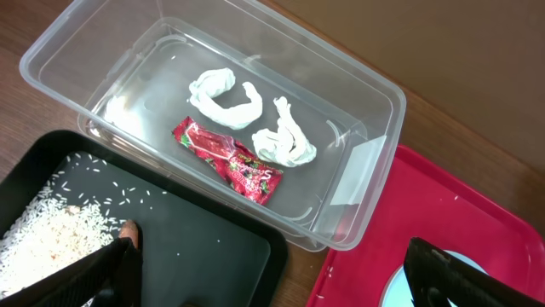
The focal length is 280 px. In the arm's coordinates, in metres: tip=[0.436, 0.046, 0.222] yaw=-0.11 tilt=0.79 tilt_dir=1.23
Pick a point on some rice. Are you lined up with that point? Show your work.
Rice: at (57, 233)
Going straight down, the gripper lands at: (225, 245)
Gap right in the image: about -0.169 m
Gap up in the image: about 0.009 m
Image right, in the arm's axes = (cos(yaw), sin(yaw)) = (cos(-0.11), sin(-0.11)) = (0.994, -0.110)
Image up, in the arm's axes = (-sin(yaw), cos(yaw)) = (0.110, 0.994)
Move = gap right * image right + gap up * image up = -0.169 * (0.994, -0.110) + 0.009 * (0.110, 0.994) = (-0.167, 0.028) m
Goal = tip + move = (0.436, 0.046) + (-0.167, 0.028) = (0.269, 0.074) m
Length of the move = sqrt((-0.167)^2 + 0.028^2) = 0.169 m
Lined up (within 0.02 m)? 0.169 >= 0.02, so no
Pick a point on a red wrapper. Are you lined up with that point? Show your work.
Red wrapper: at (252, 178)
Going straight down, the gripper lands at: (225, 245)
Gap right in the image: about 0.026 m
Gap up in the image: about 0.074 m
Image right, in the arm's axes = (cos(yaw), sin(yaw)) = (cos(-0.11), sin(-0.11)) = (0.994, -0.110)
Image up, in the arm's axes = (-sin(yaw), cos(yaw)) = (0.110, 0.994)
Move = gap right * image right + gap up * image up = 0.026 * (0.994, -0.110) + 0.074 * (0.110, 0.994) = (0.034, 0.071) m
Goal = tip + move = (0.436, 0.046) + (0.034, 0.071) = (0.470, 0.117) m
Length of the move = sqrt(0.034^2 + 0.071^2) = 0.079 m
Lined up (within 0.02 m)? 0.079 >= 0.02, so no
